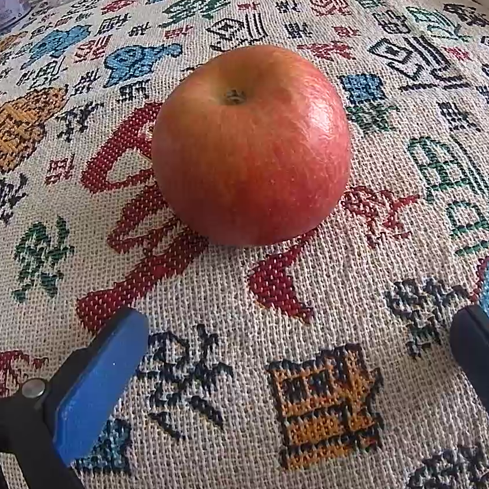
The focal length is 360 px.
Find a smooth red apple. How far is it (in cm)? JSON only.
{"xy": [251, 136], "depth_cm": 9.2}
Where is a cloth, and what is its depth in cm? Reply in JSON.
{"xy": [299, 409], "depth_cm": 9.5}
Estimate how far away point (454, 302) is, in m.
0.113
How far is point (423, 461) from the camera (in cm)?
8.1
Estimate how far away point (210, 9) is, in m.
0.259
